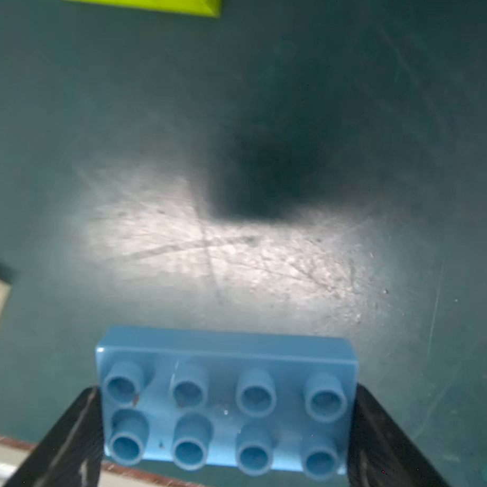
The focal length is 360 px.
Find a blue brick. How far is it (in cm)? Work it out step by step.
Position in the image: (233, 400)
Endpoints: (102, 395), (351, 410)
Apparent size = sqrt((351 - 102)^2 + (410 - 395)^2) = 249 px
Actual size ≈ 5.8 cm
Depth = focal length * actual size / apparent size = 360 * 5.8 / 249 = 8.4 cm
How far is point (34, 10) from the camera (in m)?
0.144
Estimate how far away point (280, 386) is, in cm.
8.3
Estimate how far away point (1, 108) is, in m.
0.157
